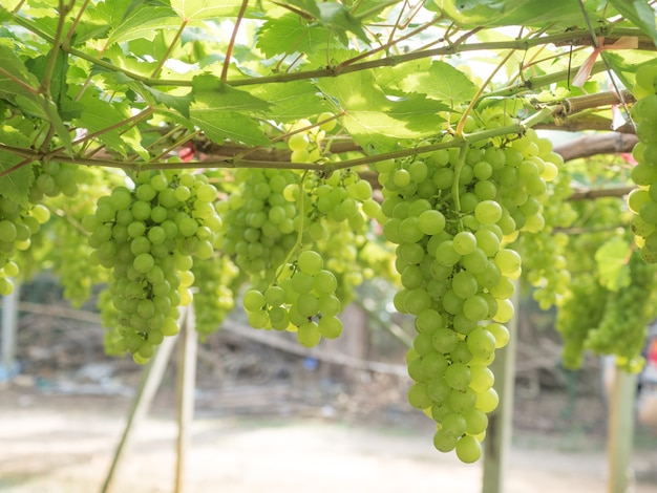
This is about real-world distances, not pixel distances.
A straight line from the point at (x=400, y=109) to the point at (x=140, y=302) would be 0.346 m long.
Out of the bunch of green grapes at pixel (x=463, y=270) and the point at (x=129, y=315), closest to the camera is the bunch of green grapes at pixel (x=463, y=270).
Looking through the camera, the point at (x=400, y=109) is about 0.911 m away.
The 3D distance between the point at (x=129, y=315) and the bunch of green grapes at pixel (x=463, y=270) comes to 0.384 m.
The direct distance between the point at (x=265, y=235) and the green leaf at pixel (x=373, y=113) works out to 0.326 m.
